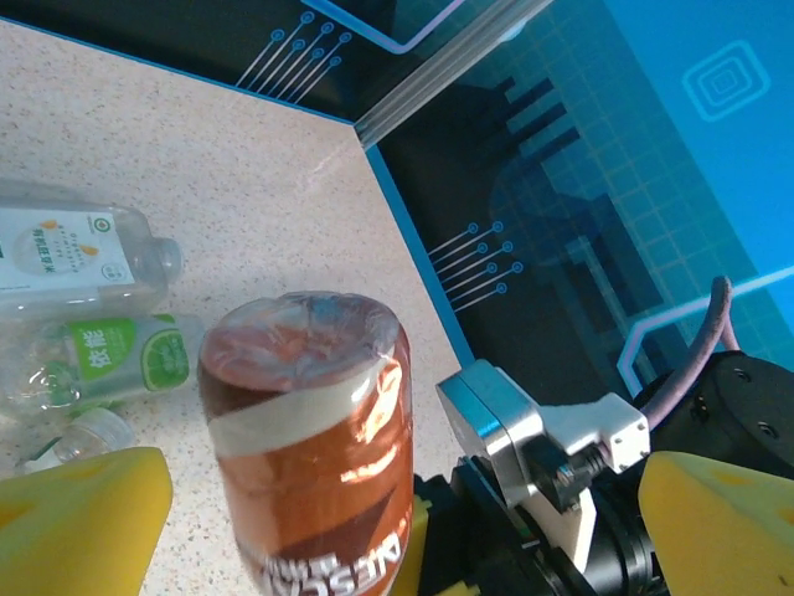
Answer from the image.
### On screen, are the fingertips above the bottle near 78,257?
No.

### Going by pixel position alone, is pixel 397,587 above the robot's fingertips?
No.

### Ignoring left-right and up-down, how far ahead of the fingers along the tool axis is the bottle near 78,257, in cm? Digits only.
23.7

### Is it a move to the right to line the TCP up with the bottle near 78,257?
No.

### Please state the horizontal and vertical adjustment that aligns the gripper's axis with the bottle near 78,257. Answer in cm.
22.7 left, 5.4 down

